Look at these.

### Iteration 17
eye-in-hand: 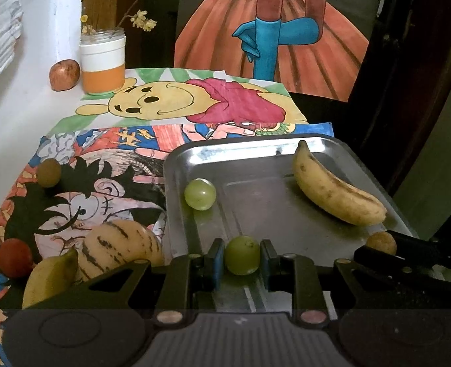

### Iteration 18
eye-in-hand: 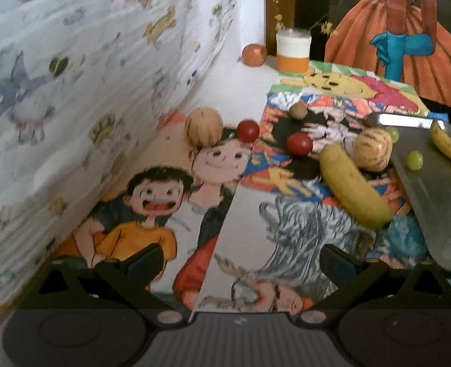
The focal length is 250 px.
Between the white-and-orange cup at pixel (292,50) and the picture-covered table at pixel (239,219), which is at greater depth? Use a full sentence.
Given the white-and-orange cup at pixel (292,50) and the picture-covered table at pixel (239,219), the farther one from the lens is the white-and-orange cup.
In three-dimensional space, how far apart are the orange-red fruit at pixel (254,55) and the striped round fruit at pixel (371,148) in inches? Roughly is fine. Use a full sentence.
The orange-red fruit at pixel (254,55) and the striped round fruit at pixel (371,148) sit about 17 inches from each other.
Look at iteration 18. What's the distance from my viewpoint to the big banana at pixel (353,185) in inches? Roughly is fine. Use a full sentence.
The distance between the lens and the big banana at pixel (353,185) is 9 inches.
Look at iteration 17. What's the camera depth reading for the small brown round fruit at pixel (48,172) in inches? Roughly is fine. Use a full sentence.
From the look of it, the small brown round fruit at pixel (48,172) is 7 inches from the camera.
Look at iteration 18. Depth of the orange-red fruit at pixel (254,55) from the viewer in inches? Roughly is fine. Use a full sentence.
From where the picture was taken, the orange-red fruit at pixel (254,55) is about 22 inches away.
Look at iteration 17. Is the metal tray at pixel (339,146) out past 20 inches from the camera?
No
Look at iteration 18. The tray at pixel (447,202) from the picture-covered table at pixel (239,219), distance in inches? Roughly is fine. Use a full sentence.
The actual distance between the tray at pixel (447,202) and the picture-covered table at pixel (239,219) is close to 11 inches.
